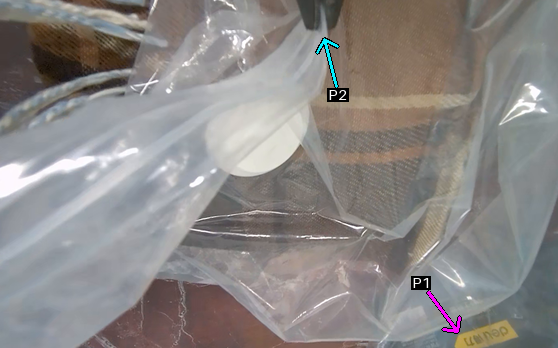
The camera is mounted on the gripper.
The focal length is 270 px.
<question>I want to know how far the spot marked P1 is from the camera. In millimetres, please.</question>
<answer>about 231 mm</answer>
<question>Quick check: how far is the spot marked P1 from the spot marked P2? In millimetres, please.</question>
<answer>about 273 mm</answer>
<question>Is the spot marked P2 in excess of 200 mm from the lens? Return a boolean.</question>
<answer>false</answer>
